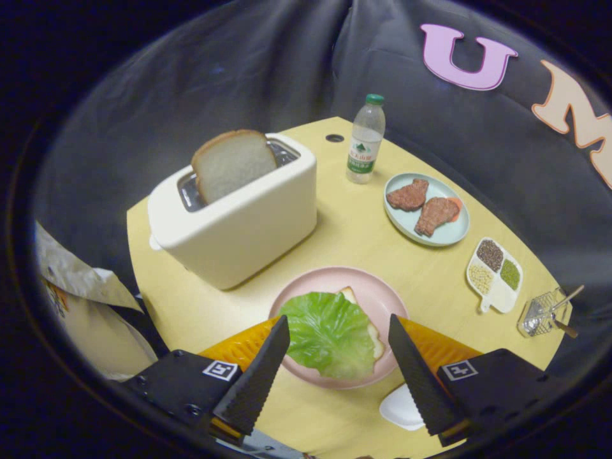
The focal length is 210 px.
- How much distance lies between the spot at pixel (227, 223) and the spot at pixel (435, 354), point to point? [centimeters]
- Approximately 21.8 cm
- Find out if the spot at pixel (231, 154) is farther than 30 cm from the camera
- Nope
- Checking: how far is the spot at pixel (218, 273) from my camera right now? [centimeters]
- Approximately 26.3 cm
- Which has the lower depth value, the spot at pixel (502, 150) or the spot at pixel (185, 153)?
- The spot at pixel (502, 150)
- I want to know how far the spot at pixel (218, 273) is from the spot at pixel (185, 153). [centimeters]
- Approximately 63.8 cm
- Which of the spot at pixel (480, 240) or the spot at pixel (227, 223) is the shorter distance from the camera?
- The spot at pixel (227, 223)
